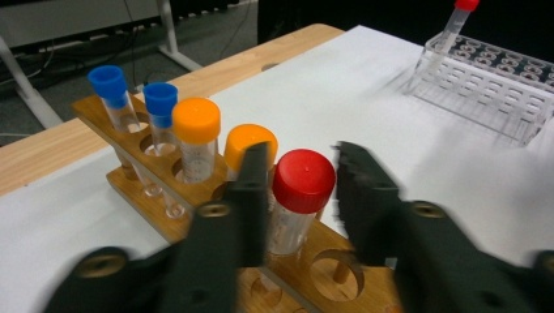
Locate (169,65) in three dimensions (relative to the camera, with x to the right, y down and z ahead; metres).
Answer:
(-0.631, -0.535, 1.653)

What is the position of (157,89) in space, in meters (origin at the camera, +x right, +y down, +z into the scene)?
(-0.060, -0.034, 0.143)

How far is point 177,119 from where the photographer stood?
0.394ft

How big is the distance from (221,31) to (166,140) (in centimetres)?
215.6

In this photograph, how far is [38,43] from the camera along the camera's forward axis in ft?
5.122

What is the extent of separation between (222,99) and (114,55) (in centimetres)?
170.8

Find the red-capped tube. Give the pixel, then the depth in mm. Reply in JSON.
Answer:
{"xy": [297, 202], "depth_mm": 91}

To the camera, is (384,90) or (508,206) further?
(384,90)

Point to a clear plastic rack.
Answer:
[486,72]

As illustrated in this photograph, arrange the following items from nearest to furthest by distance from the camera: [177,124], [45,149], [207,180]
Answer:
[177,124]
[207,180]
[45,149]

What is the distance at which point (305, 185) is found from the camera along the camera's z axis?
0.291ft

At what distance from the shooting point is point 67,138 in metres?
0.312

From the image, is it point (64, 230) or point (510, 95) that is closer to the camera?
point (64, 230)

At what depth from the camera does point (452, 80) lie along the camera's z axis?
1.168 ft

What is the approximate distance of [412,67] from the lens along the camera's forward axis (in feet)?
1.527

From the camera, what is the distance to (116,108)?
15.9cm

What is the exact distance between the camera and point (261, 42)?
153.8 cm

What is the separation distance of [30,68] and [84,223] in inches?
70.08

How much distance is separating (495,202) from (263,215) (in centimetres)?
28.4
